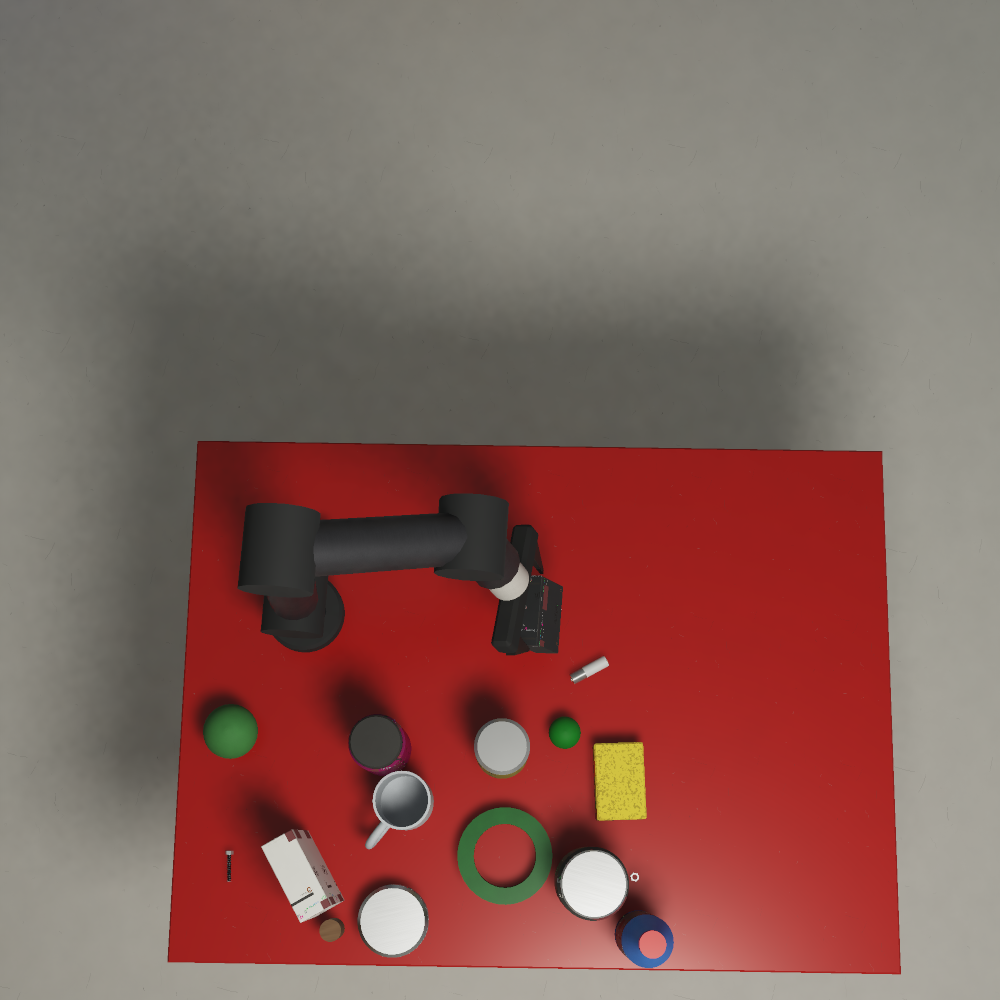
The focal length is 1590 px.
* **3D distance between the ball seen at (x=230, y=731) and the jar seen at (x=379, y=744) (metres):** 0.21
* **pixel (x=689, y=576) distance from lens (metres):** 2.03
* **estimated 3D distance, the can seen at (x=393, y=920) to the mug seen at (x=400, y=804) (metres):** 0.14
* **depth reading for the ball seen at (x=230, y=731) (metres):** 1.92
